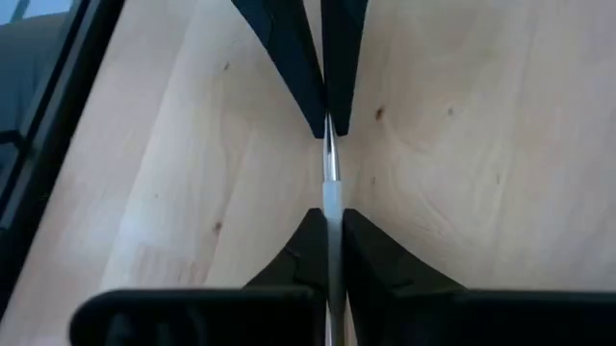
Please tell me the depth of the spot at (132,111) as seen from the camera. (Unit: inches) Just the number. 4.2
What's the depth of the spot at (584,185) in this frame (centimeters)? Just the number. 7.2
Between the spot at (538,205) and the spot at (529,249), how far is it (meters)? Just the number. 0.011
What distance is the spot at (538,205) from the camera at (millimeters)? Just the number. 74
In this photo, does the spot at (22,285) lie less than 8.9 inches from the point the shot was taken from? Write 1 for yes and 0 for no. 1
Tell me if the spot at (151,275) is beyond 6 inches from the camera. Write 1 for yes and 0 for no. 0
